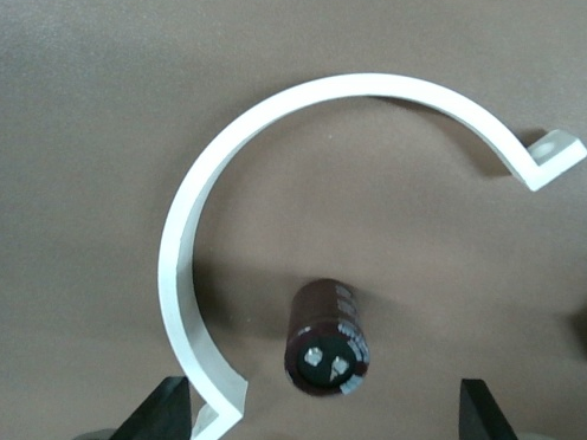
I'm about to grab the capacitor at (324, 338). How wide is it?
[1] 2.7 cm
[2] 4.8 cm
1
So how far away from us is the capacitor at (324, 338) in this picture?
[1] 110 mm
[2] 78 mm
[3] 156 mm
3
